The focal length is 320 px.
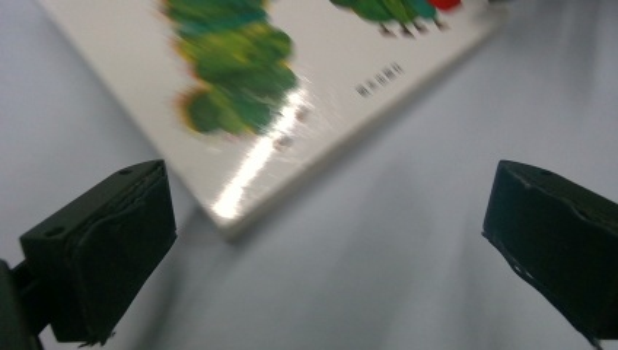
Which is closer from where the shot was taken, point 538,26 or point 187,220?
point 187,220

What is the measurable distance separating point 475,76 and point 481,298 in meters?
0.099

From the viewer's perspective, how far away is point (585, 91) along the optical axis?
153 mm

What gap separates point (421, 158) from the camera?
0.125m

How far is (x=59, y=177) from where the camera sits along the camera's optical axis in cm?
10.4

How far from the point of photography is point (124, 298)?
2.52 inches

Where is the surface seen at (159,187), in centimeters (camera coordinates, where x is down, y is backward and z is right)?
(0.3, -7.5, -3.5)

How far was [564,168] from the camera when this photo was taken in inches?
5.20

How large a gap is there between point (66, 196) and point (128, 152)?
23 mm

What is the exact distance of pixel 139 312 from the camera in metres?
0.091

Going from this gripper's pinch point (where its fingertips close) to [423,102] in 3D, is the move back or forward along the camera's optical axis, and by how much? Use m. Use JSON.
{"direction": "forward", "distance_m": 0.024}

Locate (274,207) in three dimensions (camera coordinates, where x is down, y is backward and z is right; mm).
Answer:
(12, -109, -11)

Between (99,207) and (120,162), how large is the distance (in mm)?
57

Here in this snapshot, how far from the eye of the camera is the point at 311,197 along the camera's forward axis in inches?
4.41

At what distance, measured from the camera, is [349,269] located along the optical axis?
10.3 centimetres

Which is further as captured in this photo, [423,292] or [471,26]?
[471,26]

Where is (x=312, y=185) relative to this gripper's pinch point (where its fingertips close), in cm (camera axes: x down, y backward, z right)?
(-0.3, -0.1, -0.9)

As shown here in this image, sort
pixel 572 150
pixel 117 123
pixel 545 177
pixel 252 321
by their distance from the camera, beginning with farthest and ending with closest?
1. pixel 572 150
2. pixel 117 123
3. pixel 252 321
4. pixel 545 177

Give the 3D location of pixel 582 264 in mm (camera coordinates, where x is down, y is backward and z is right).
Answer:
(17, -59, 52)

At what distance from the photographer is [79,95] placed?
11.7cm

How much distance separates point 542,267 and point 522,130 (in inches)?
3.63

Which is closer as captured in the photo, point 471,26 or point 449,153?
point 449,153

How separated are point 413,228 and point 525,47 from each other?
12.3cm

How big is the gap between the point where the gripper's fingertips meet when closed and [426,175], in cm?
3.7

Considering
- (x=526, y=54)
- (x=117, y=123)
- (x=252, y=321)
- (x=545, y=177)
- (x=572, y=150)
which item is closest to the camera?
(x=545, y=177)

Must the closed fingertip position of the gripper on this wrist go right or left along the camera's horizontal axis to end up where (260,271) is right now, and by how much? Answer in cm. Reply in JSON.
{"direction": "left", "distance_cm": 2.6}

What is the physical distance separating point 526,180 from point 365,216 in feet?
0.172
